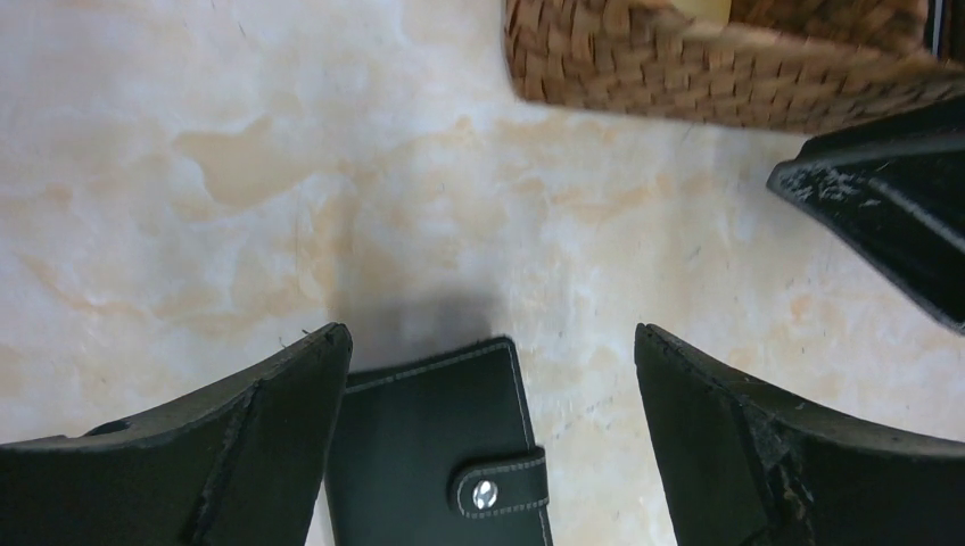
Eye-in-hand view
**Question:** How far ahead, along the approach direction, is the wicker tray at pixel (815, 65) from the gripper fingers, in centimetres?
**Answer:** 6.4

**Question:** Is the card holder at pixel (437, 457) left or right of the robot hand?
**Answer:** left

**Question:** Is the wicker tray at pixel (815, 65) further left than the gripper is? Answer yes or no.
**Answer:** no

